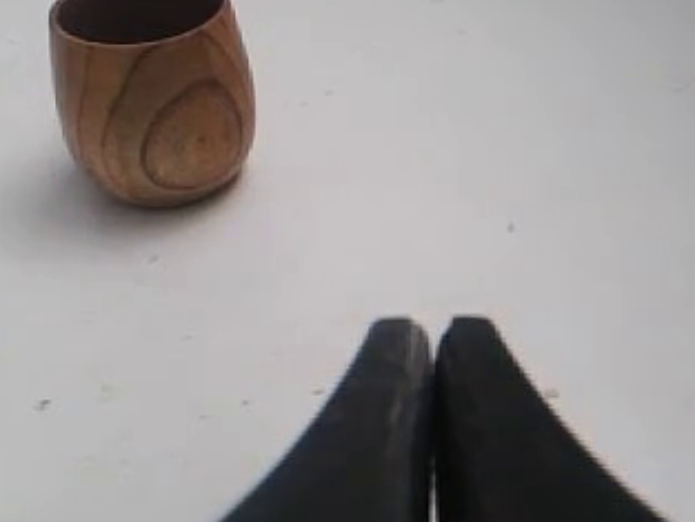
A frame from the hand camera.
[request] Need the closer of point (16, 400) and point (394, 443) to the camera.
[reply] point (394, 443)
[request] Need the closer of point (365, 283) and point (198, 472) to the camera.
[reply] point (198, 472)
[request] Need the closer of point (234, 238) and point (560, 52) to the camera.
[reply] point (234, 238)
